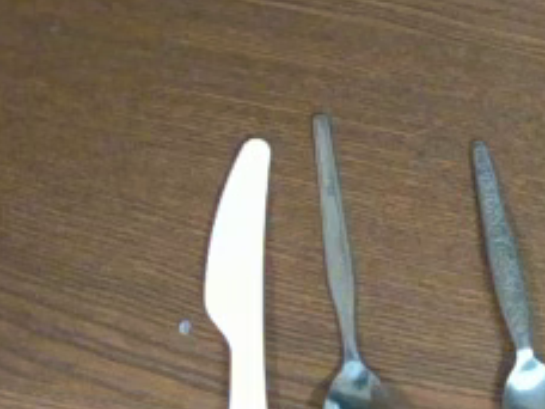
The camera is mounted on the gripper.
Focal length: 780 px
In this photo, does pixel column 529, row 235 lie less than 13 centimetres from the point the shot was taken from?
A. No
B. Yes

A.

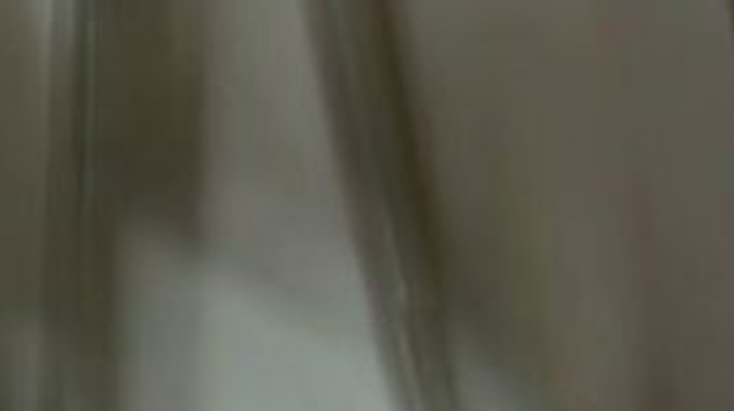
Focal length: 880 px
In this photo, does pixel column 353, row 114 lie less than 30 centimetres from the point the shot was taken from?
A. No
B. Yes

B.

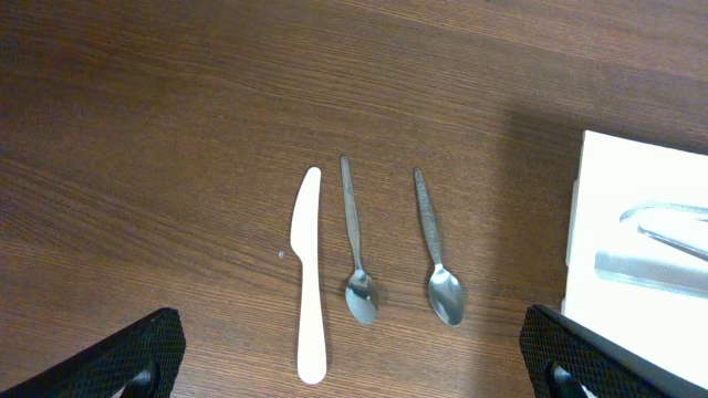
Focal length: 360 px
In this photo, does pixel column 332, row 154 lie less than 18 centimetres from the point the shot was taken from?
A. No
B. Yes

A.

